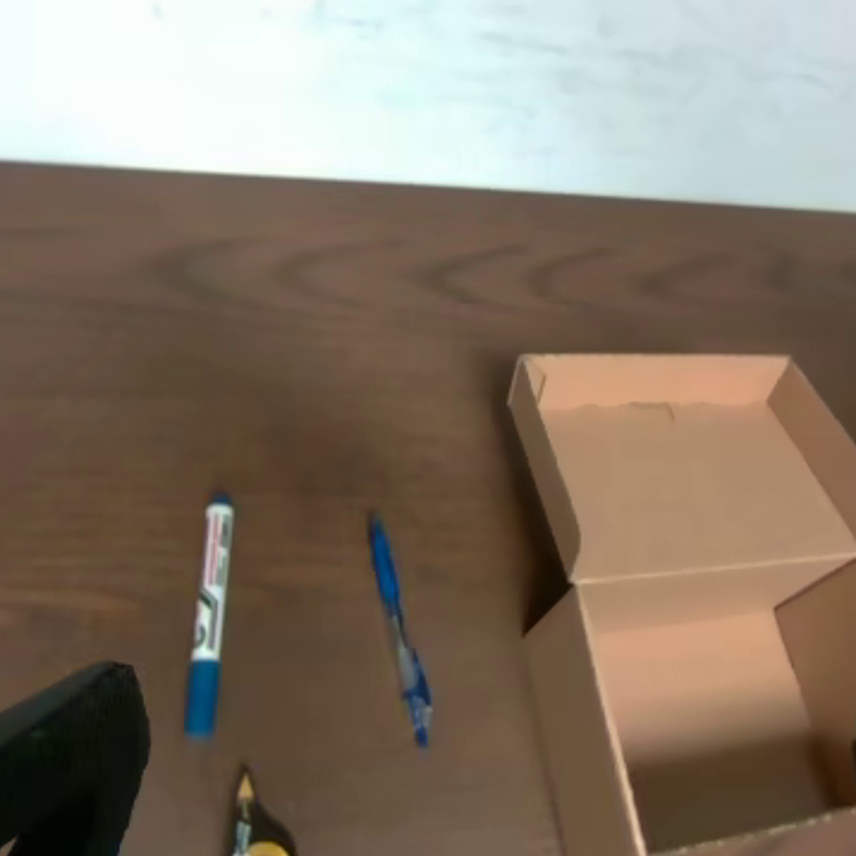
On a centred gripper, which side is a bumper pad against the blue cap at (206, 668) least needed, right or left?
Right.

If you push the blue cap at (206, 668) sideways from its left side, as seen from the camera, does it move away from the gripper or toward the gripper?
Toward the gripper.

